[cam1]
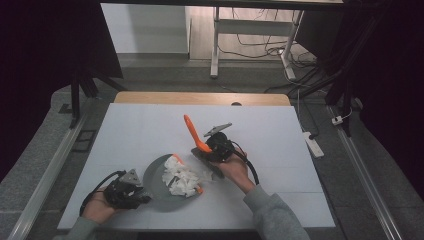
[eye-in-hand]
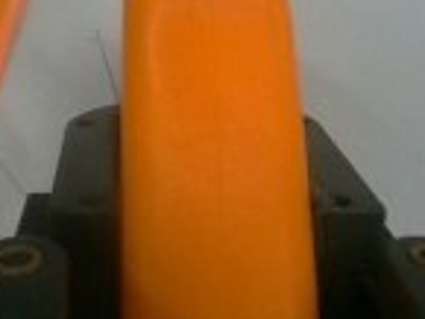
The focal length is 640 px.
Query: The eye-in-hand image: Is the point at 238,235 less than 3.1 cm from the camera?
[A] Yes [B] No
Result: [B] No
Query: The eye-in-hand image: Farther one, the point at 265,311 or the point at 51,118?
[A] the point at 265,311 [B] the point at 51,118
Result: [B] the point at 51,118
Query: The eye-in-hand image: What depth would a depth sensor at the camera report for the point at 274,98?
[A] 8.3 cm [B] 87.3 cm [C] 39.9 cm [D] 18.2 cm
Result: [A] 8.3 cm
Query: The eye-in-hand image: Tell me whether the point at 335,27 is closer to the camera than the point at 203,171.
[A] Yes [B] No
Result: [B] No
